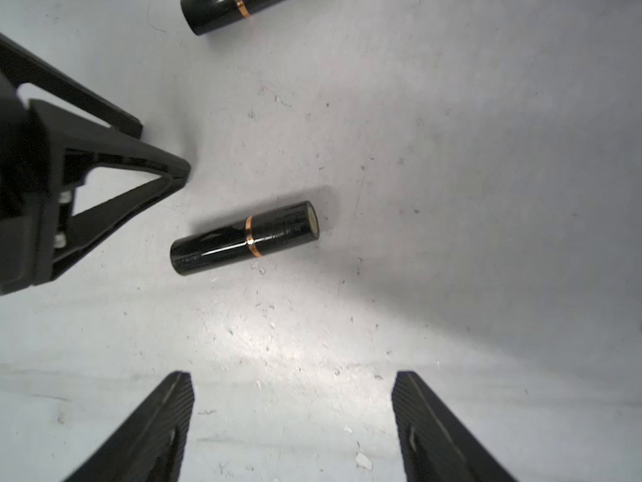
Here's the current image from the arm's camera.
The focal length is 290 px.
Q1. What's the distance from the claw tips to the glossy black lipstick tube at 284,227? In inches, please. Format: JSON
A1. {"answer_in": 2.5}

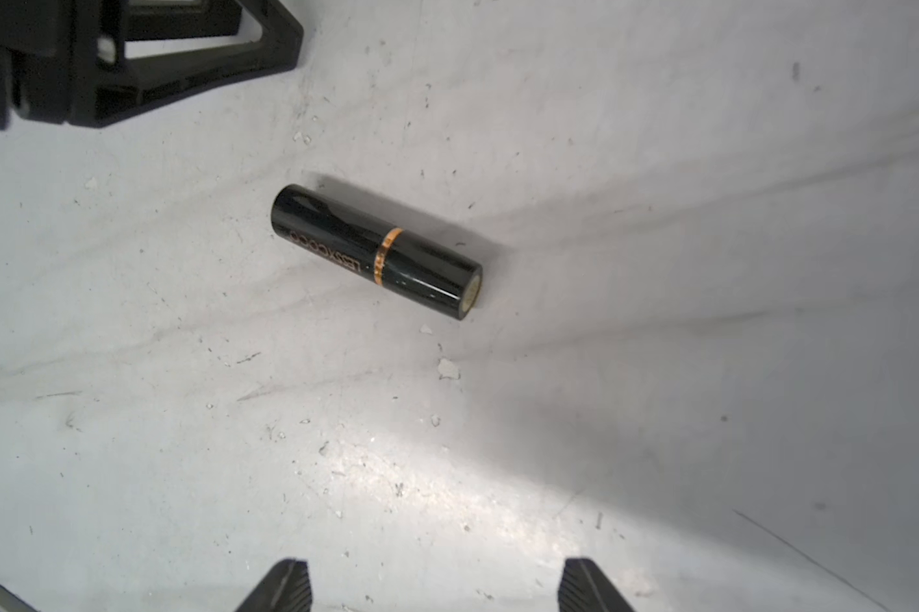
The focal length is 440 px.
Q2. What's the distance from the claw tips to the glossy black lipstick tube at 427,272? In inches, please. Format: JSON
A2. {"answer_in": 3.2}

